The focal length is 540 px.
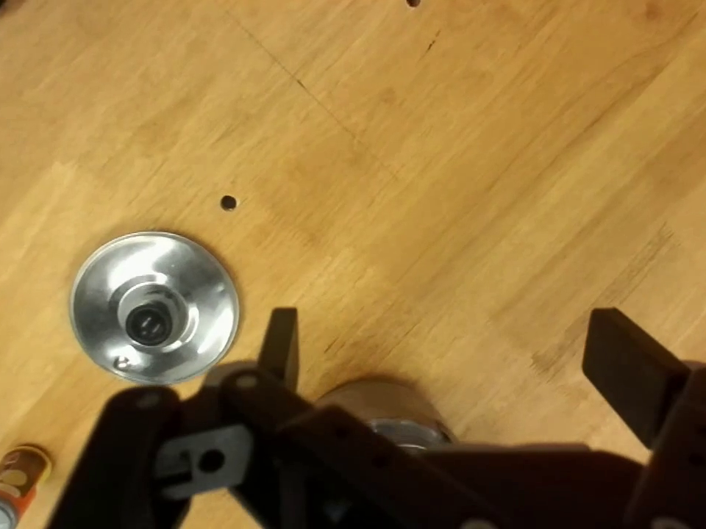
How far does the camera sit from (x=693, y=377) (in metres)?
0.119

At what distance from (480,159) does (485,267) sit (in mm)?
70

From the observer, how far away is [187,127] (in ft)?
1.002

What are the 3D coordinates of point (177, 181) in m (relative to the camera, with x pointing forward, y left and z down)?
(0.311, 0.101, -0.048)

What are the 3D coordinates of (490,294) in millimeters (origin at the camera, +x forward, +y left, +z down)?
(359, -92, 20)

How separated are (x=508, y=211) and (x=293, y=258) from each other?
14.1 centimetres

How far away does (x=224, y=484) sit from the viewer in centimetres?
11.5

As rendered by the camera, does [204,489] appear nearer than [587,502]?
No

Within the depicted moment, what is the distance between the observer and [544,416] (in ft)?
1.273

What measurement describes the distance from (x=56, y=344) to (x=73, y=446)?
68mm

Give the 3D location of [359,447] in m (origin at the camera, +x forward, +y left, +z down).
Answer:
(0.086, -0.001, 0.029)

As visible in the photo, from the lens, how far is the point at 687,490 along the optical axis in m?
0.075

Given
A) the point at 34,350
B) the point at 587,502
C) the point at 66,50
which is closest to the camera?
the point at 587,502

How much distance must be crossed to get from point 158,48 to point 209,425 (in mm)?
251

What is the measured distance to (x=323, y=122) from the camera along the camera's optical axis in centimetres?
31.7

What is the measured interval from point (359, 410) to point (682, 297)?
0.246 meters

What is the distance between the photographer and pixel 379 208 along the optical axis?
33.4 cm

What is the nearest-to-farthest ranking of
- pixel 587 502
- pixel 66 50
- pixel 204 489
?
pixel 587 502
pixel 204 489
pixel 66 50

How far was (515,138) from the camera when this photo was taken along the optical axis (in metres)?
0.338

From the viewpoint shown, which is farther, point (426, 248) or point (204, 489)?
point (426, 248)

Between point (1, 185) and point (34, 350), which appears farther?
point (34, 350)

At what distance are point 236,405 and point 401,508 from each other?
46mm

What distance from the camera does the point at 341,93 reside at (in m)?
0.315
